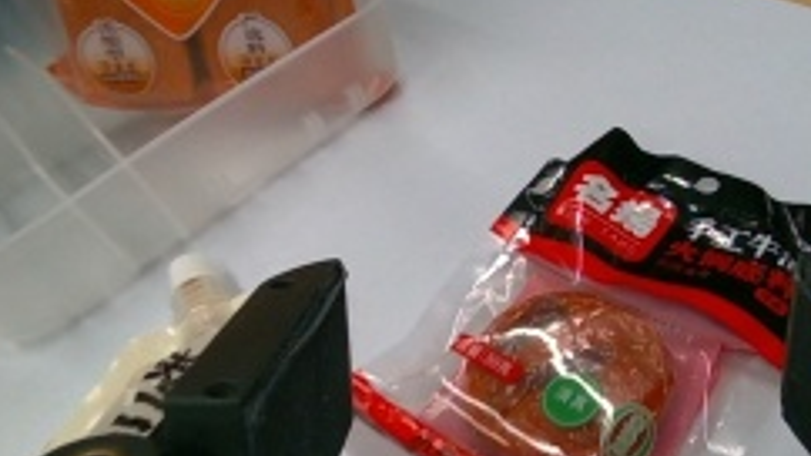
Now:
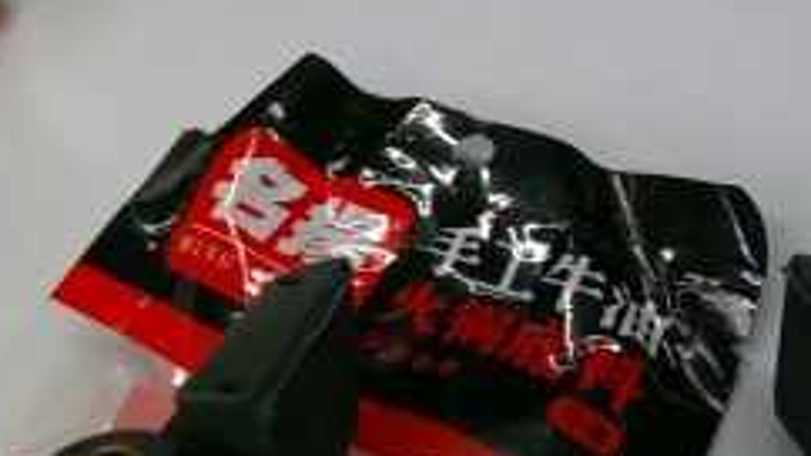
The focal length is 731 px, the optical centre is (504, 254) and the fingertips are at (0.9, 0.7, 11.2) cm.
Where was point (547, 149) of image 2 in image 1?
[749, 188]
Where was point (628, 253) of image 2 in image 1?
[790, 238]
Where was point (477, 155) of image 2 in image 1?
[709, 187]
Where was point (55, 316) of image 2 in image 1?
[492, 239]
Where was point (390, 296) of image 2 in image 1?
[669, 245]
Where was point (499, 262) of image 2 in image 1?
[724, 235]
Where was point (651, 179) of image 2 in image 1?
[803, 206]
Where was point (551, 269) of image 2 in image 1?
[751, 240]
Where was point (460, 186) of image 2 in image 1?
[701, 199]
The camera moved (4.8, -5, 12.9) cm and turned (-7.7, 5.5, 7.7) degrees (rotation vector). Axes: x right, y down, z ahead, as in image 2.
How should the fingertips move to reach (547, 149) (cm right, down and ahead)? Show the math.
Same point in image 1: (749, 188)
Lens distortion: small
Without the rotation = (749, 188) rotated by (7.7, -5.5, -7.7) degrees = (661, 63)
Shift in x = 661 − 547 = 114 px
Pixels from centre = 661 − 504 = 157 px
Depth = (focal length × move right − pixels from centre × move ahead) / shift = (731 × 4.8 − 157 × 12.9) / 114 = (3508.8 − 2025.3) / 114 = 1483.5 / 114 = 13.0 cm
Right of the camera = (x − centre x) × depth / focal length = (547 − 504) × 13.0 / 731 = 0.8 cm
Down from the camera = (y − centre y) × depth / focal length = (149 − 254) × 13.0 / 731 = -1.9 cm
From the fingertips = (right, down, depth) − fingertips = (0.8, -1.9, 13.0) − (0.9, 0.7, 11.2) = (-0.1, -2.6, 1.8) cm
Would the fingertips close on that exact spot? no
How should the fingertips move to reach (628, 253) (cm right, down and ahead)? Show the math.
Same point in image 1: (790, 238)
Lens distortion: small
Without the rotation = (790, 238) rotated by (7.7, -5.5, -7.7) degrees = (704, 108)
Shift in y = 108 − 253 = -145 px
Pixels from centre = 108 − 254 = -146 px
Depth = (focal length × move down − pixels from centre × move ahead) / shift = (731 × (-5) − (-146) × 12.9) / (-145) = (-3655 − (-1883.4)) / (-145) = -1771.6 / (-145) = 12.2 cm
Right of the camera = (x − centre x) × depth / focal length = (628 − 504) × 12.2 / 731 = 2.1 cm
Down from the camera = (y − centre y) × depth / focal length = (253 − 254) × 12.2 / 731 = 0.0 cm
From the fingertips = (right, down, depth) − fingertips = (2.1, 0.0, 12.2) − (0.9, 0.7, 11.2) = (1.2, -0.7, 1.0) cm
Would the fingertips close on that exact spot? maybe
